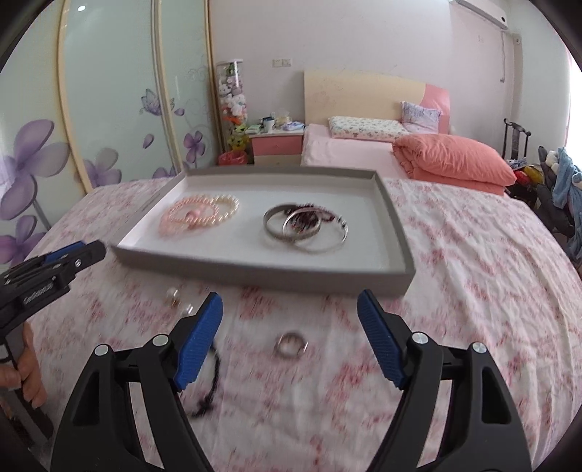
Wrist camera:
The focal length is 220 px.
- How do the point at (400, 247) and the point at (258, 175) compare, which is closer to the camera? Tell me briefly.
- The point at (400, 247), it seems.
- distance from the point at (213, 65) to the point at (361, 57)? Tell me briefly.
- They're about 140.5 cm apart.
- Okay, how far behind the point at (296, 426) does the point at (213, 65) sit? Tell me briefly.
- Estimated 151.4 cm.
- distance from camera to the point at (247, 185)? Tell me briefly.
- Close to 35.1 cm.
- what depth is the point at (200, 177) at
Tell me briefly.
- Approximately 35.9 cm.
